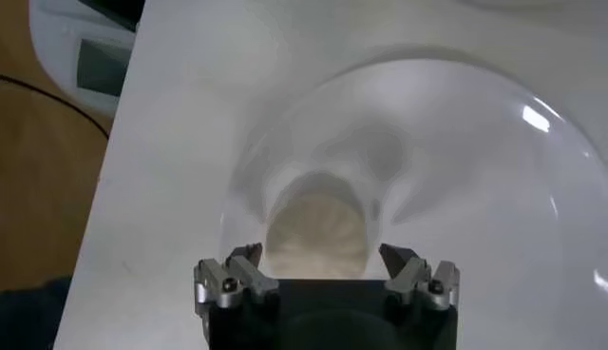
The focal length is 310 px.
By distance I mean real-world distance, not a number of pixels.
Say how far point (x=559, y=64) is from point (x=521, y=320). Best guess: 217 mm.
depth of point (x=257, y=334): Its depth is about 127 mm.
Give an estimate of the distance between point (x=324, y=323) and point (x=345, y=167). Somewhere around 146 mm.
